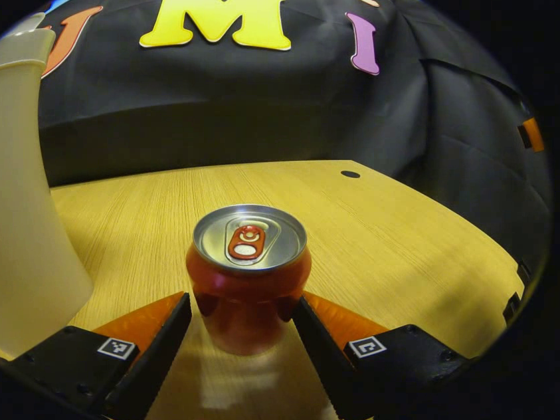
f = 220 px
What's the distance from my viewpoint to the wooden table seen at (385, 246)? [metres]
approx. 0.257 metres
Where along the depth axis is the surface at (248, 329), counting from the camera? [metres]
approx. 0.097 metres
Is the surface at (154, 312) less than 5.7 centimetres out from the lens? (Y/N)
N
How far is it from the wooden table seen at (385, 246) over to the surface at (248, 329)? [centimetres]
approx. 22.6 centimetres
